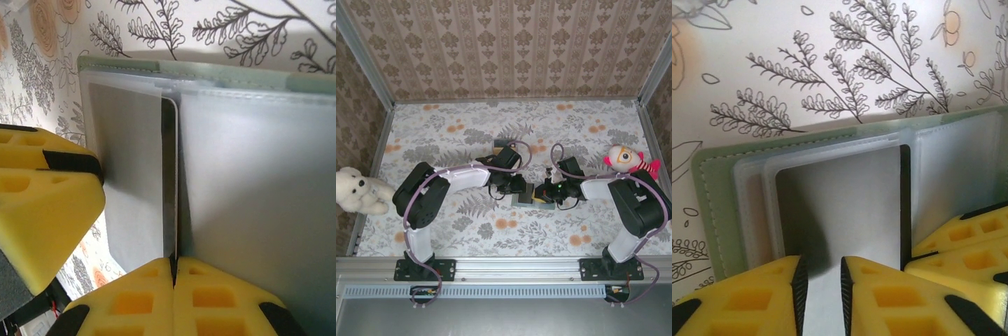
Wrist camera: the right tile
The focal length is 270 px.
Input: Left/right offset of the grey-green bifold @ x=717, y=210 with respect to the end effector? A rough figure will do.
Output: 33 mm to the left
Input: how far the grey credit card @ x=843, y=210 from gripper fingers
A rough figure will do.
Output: 22 mm
